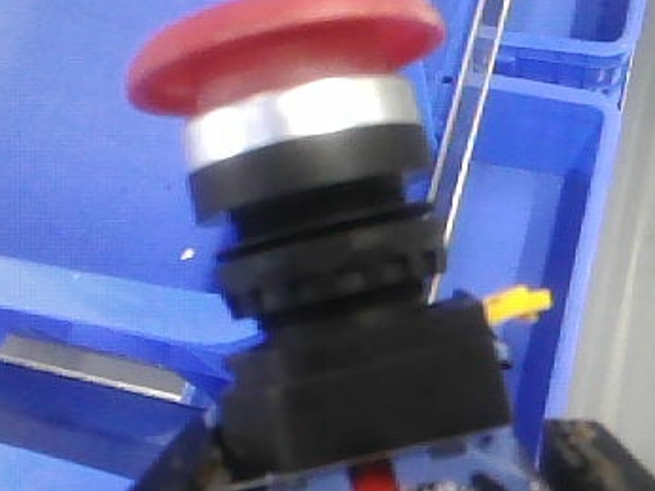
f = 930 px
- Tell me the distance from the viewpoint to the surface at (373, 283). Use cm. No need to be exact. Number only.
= 11
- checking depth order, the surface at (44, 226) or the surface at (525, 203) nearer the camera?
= surface at (44, 226)
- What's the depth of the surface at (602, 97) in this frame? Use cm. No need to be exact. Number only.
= 86
